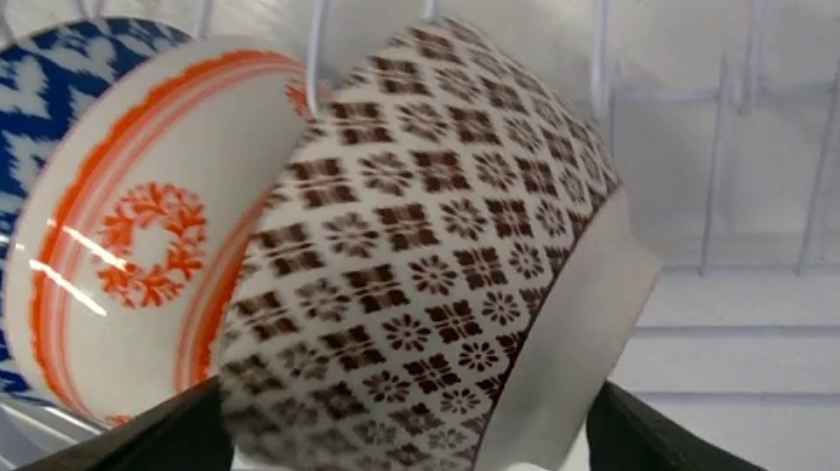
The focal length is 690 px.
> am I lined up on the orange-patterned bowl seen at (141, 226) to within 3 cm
No.
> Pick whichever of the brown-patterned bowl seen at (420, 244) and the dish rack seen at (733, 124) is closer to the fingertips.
The brown-patterned bowl.
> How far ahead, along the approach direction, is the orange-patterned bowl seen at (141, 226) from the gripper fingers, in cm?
~1.9 cm.
